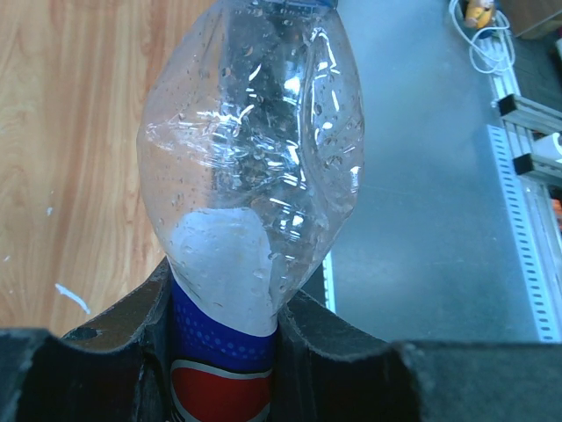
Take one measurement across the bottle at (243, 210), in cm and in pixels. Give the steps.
Real size: about 4.6 cm
Endpoints: (147, 210), (351, 210)
Size in the image = 351 - 147 = 204 px
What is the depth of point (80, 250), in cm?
30.1
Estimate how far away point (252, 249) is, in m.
0.074
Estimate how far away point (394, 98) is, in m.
0.521
